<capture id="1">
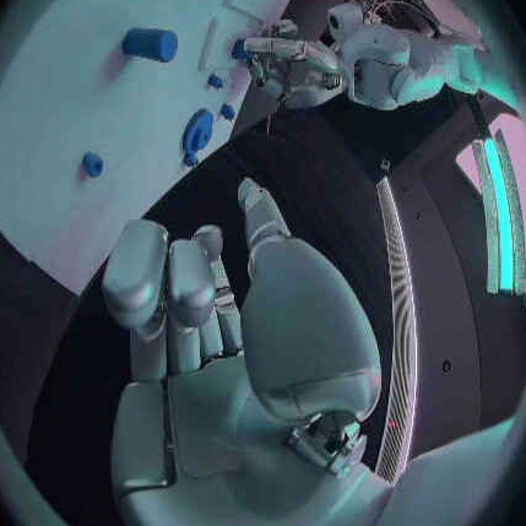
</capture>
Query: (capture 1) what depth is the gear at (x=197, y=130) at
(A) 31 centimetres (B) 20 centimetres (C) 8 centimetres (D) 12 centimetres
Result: (B)
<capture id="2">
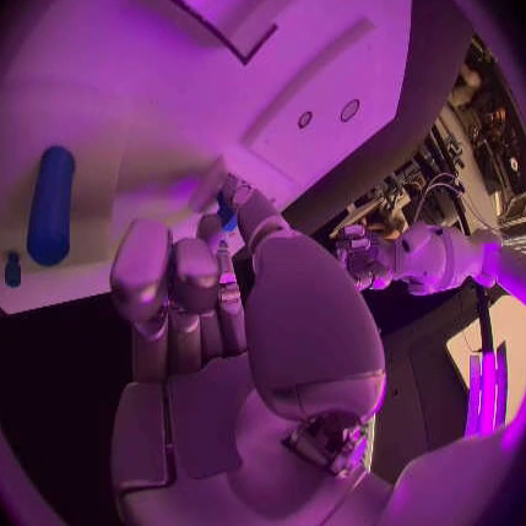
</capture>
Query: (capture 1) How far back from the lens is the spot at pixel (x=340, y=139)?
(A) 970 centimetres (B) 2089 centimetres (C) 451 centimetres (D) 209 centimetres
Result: (D)
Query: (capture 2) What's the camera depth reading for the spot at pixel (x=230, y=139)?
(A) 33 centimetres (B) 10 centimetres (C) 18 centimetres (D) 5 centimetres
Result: (B)
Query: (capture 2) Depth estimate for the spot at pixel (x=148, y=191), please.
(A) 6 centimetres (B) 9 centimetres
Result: (B)
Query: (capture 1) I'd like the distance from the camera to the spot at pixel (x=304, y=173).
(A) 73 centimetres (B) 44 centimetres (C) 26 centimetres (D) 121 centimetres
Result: (D)
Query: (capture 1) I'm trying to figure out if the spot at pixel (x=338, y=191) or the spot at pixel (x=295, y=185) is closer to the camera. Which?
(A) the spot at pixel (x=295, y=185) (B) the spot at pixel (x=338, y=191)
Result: (A)
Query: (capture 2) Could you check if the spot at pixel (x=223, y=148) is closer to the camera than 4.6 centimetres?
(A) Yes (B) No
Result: (B)
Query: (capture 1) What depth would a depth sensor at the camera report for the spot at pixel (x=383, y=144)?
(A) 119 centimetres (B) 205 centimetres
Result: (B)
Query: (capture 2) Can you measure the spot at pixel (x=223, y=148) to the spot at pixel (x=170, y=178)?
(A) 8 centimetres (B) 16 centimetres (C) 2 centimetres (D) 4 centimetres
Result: (D)
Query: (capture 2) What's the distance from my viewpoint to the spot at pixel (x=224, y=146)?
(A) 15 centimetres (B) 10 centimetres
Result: (B)
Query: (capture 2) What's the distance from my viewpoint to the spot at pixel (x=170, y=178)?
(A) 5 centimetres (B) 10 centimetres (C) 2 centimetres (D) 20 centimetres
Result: (B)
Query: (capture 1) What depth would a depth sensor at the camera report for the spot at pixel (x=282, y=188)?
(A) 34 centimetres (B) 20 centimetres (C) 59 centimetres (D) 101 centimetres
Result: (D)
